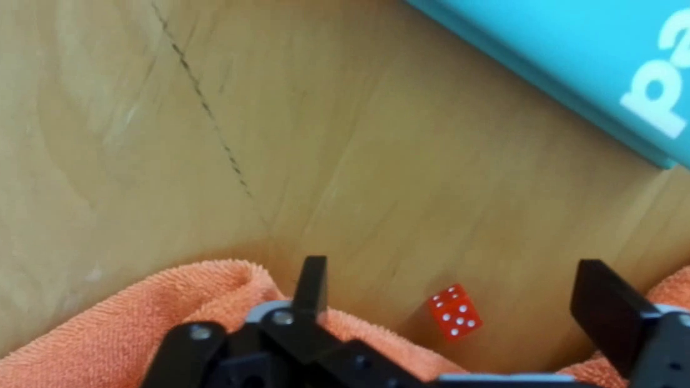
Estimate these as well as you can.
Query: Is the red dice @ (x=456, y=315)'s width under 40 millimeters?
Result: Yes.
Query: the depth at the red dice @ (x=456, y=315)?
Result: 194 millimeters.
